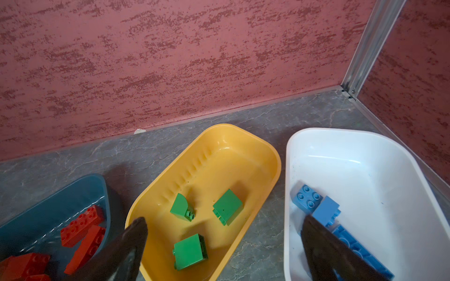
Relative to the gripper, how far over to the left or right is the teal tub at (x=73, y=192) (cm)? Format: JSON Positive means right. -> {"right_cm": -28.7}
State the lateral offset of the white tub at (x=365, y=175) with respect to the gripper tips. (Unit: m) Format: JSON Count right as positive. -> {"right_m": 0.249}
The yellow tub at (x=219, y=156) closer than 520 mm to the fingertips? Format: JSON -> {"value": true}
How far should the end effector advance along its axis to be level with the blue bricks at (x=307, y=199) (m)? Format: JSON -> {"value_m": 0.117}
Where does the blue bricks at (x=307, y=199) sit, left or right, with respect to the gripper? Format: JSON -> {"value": "right"}
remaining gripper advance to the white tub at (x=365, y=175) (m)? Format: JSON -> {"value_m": 0.150}
